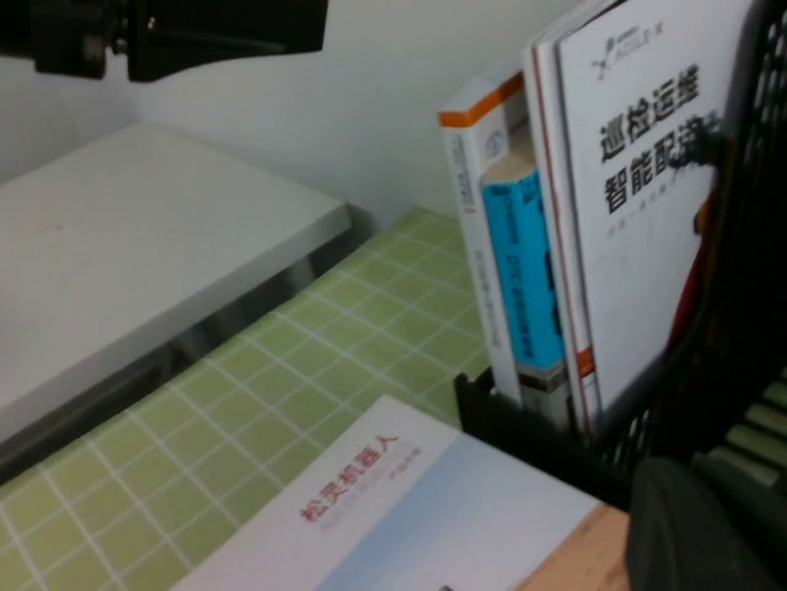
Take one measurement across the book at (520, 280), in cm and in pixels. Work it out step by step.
True size ~ 2.7 cm
Edges: (500, 283), (552, 276)
Size in pixels = sqrt((552 - 500)**2 + (283 - 276)**2) = 52 px
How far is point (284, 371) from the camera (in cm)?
61.6
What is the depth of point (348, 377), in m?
0.596
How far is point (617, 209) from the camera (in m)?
0.367
